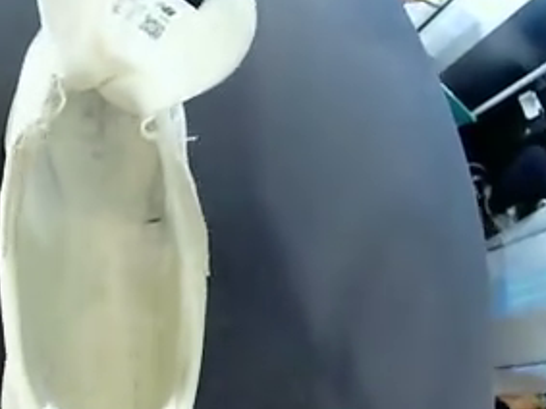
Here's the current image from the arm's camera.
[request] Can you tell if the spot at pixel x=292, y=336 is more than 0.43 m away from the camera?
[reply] No.
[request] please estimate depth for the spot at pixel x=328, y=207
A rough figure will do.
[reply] 32 cm.
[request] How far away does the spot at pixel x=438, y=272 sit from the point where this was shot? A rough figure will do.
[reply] 37 cm.
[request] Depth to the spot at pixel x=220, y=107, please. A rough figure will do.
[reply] 31 cm.
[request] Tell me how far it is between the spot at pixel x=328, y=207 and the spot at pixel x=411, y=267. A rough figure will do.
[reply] 10 cm.
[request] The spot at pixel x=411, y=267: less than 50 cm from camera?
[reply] Yes.
